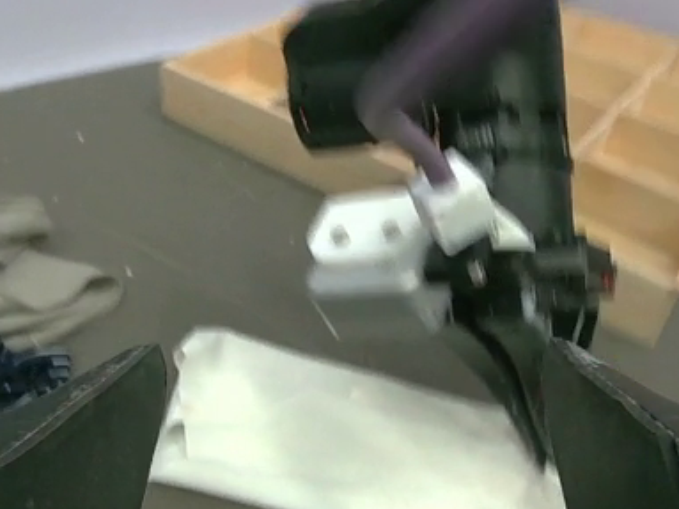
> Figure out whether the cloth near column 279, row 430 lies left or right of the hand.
left
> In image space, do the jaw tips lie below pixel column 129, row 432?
no
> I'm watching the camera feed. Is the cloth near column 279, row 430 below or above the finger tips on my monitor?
below
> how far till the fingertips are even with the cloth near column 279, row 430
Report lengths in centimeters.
8.8cm
